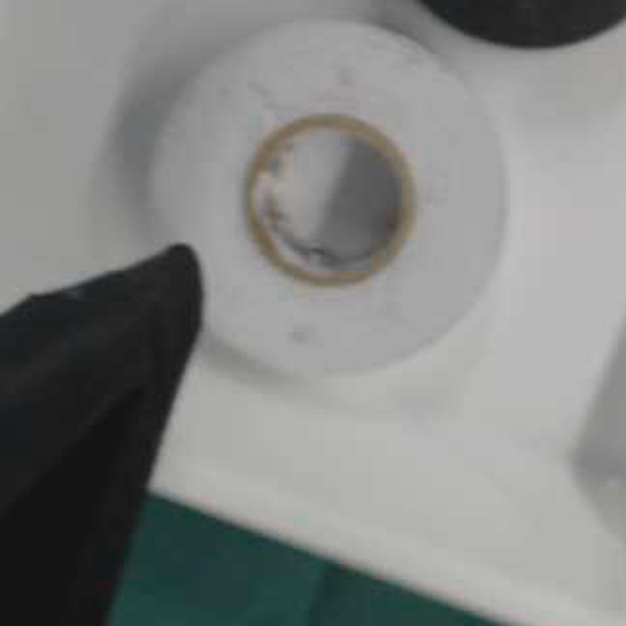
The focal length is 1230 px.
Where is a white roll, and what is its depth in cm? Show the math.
Pixel: (331, 172)
Edges: (267, 34), (406, 357)
Size in pixels = sqrt((406 - 267)^2 + (357 - 34)^2) = 352 px
Physical size: about 7.6 cm
Distance = focal length * physical size / size in pixels = 1230 * 7.6 / 352 = 26.6 cm
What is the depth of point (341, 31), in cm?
26.4
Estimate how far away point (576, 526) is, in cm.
27.9
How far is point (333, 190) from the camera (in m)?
0.28
